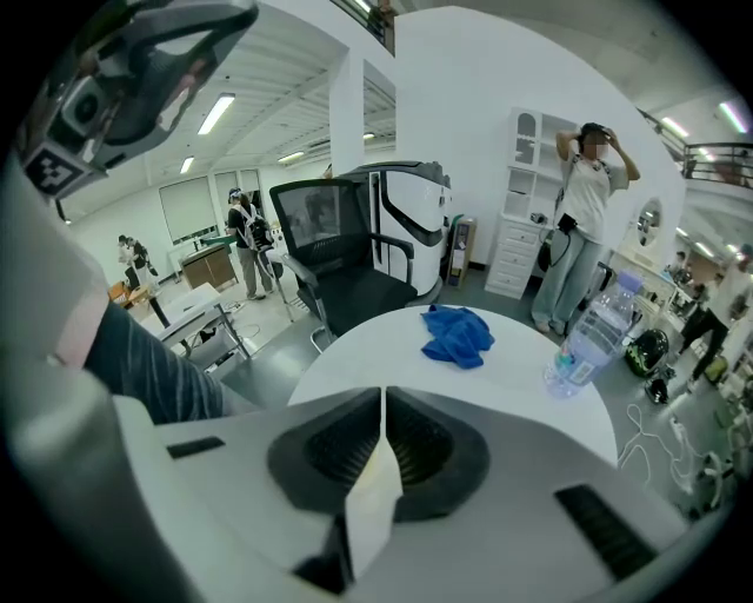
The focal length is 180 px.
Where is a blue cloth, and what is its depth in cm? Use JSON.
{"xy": [458, 335], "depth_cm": 26.2}
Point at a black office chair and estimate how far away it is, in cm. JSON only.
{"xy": [341, 254], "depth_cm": 98.3}
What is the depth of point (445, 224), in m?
1.617
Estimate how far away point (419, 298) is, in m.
1.211
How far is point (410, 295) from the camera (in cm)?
87.2
